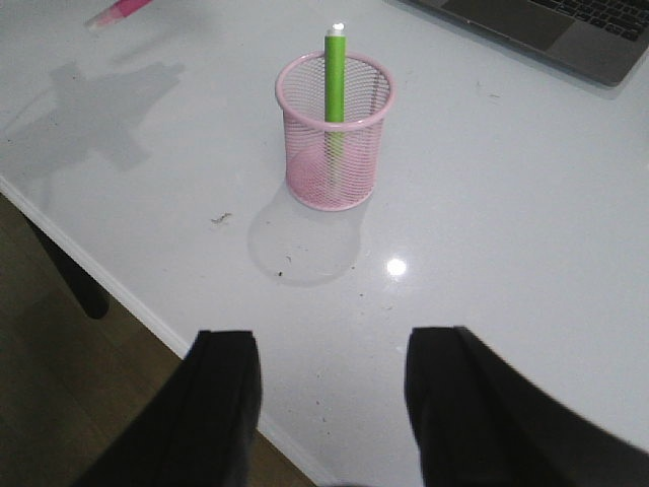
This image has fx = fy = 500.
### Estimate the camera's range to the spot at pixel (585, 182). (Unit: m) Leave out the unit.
0.456

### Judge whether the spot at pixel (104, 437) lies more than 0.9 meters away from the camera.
yes

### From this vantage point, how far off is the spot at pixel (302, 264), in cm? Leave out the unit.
39.8

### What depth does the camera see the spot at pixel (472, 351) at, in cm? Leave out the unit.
10.2

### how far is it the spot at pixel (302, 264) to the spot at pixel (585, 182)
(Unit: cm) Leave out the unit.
27.0

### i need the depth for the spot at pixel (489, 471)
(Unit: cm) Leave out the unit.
7.5

